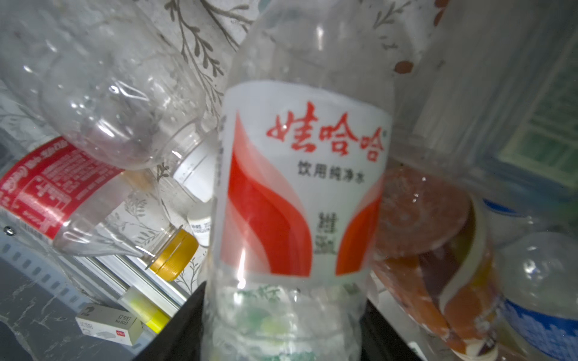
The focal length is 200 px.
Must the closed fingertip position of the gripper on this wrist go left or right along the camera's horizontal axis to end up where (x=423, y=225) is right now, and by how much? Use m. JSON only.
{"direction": "right", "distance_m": 0.060}

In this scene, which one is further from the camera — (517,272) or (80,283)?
(80,283)

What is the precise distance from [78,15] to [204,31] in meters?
0.070

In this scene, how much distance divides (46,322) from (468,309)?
407 mm

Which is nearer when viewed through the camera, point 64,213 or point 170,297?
point 64,213

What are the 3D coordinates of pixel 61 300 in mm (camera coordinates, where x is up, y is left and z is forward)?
(-130, 239, 222)

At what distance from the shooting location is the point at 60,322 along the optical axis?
237mm

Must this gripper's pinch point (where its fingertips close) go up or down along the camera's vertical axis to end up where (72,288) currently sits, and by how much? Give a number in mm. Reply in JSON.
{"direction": "down", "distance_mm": 61}

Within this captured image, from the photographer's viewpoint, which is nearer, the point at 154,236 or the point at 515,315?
the point at 515,315

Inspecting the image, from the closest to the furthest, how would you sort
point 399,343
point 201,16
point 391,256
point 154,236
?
point 399,343 < point 391,256 < point 201,16 < point 154,236

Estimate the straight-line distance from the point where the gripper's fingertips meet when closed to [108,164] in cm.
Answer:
11.7

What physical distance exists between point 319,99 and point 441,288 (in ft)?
0.305

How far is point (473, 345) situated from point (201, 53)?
21.9cm

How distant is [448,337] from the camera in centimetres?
11.0

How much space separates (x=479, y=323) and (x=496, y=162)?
3.37 inches

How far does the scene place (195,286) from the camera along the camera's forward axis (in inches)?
7.68

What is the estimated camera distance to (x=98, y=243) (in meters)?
0.122

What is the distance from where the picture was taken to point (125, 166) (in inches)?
4.72

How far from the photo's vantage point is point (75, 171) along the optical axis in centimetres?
11.0

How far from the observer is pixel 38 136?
15.1 cm

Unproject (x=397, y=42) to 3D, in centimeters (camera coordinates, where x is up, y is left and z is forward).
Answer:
(6.7, -6.3, 10.8)

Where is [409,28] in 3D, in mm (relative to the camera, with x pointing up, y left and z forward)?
(72, -68, 105)

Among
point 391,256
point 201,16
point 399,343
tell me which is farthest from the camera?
point 201,16

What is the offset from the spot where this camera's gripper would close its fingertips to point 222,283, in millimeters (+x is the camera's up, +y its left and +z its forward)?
(21, 15, -35)

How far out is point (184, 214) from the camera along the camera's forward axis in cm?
16.4

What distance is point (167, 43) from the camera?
0.118 metres

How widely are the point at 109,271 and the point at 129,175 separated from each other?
132 mm
